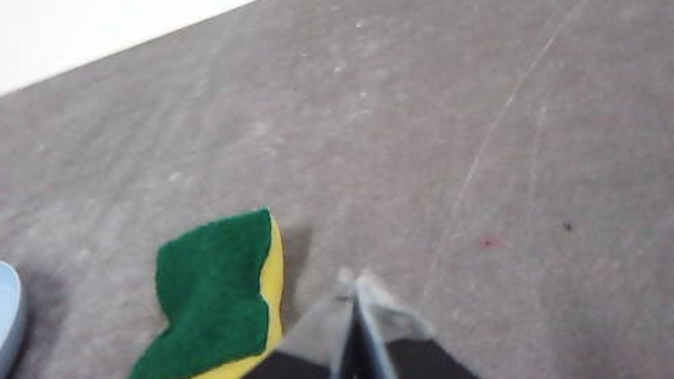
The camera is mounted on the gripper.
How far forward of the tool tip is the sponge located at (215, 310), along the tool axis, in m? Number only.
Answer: 0.14
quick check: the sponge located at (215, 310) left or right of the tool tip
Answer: left
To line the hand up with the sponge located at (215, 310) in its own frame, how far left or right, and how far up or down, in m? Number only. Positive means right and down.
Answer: [-0.06, 0.09]
